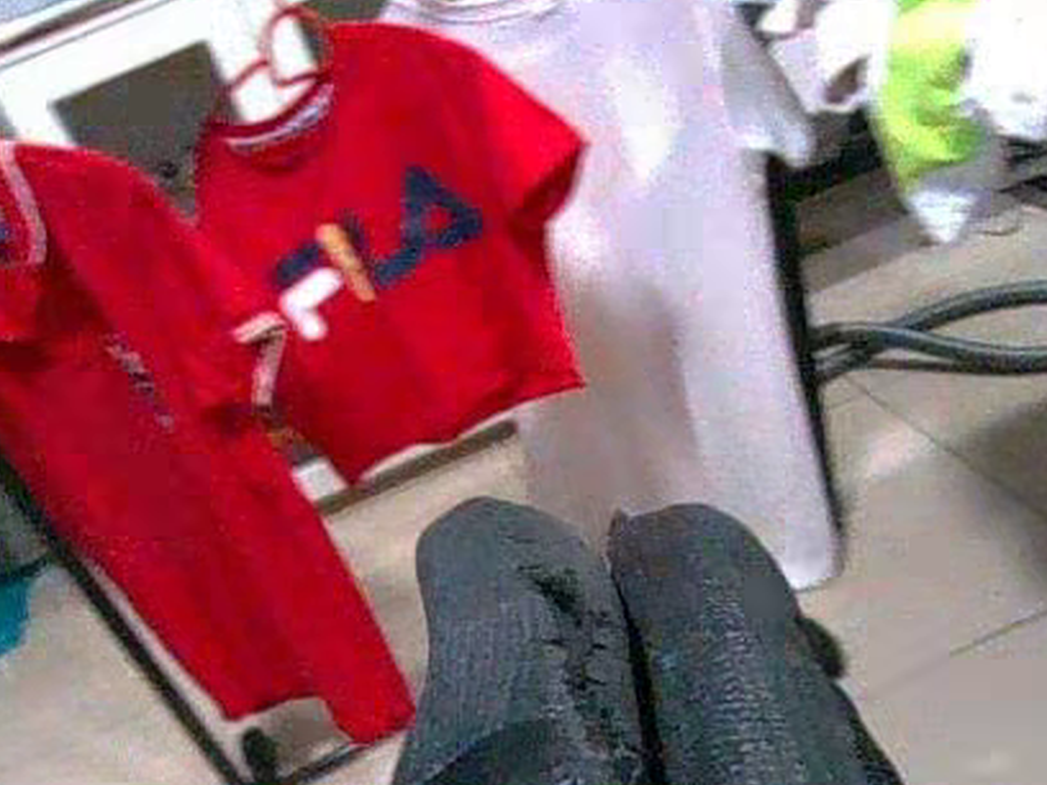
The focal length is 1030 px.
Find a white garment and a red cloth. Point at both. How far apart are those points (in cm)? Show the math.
White garment: pixel (627, 39), depth ≈ 90.9 cm
Red cloth: pixel (417, 150), depth ≈ 88.7 cm
Gap across the image ≈ 21.3 cm
Depth gap = 90.9 − 88.7 = 2.2 cm
Distance = √(gap across the image² + depth gap²) = √(21.3² + 2.2²) = 21.4 cm
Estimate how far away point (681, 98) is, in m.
0.917
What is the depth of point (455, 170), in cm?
87.4
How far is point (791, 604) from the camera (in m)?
0.081
